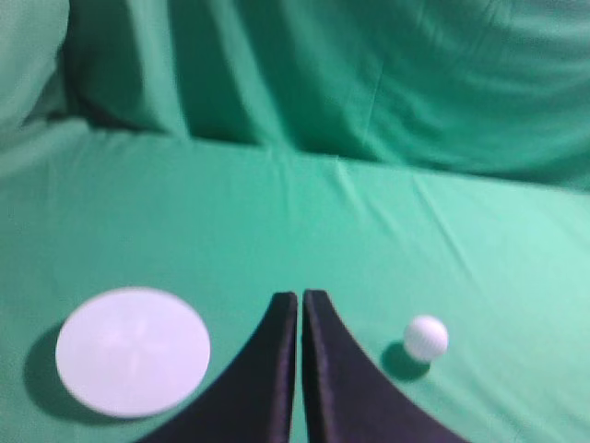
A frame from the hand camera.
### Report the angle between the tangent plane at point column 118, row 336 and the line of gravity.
~82°

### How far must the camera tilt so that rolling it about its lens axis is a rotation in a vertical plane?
~34°

